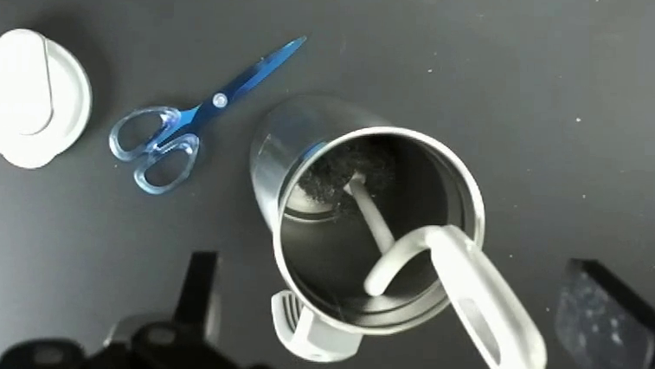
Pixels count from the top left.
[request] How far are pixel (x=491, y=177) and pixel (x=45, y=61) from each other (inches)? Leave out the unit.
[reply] 13.4
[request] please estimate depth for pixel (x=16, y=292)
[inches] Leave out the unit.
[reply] 18.5
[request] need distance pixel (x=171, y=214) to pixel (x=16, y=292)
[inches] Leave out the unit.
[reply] 5.3
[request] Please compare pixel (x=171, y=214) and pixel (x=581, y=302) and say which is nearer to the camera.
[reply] pixel (x=581, y=302)
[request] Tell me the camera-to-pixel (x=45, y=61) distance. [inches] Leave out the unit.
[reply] 16.9
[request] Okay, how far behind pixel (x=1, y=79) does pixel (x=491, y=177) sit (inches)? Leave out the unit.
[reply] 3.0
